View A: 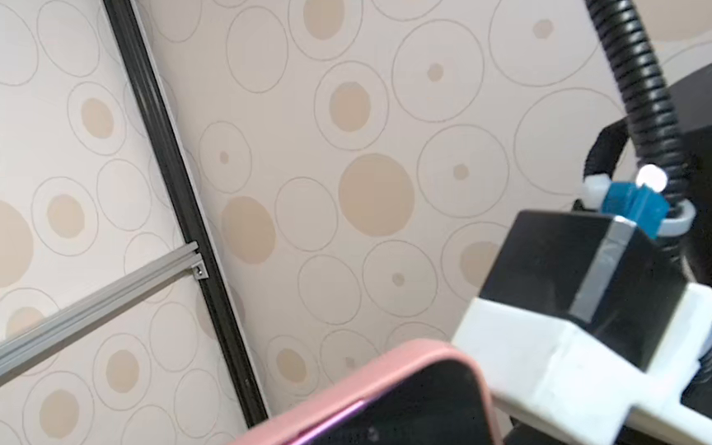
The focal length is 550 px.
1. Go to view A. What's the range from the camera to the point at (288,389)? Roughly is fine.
The point at (288,389) sits about 92cm away.
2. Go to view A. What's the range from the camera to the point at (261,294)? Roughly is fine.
Around 89cm.
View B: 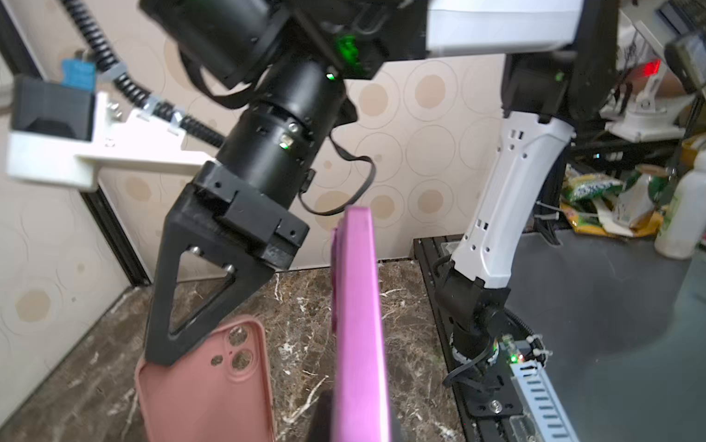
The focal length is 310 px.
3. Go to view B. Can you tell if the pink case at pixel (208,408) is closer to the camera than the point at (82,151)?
no
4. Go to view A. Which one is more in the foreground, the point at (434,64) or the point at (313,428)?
Looks like the point at (313,428).
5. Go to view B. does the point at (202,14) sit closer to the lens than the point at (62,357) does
yes
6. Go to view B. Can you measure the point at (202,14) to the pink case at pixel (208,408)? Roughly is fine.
My estimate is 22cm.
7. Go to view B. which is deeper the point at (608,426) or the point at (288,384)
The point at (288,384) sits farther back.
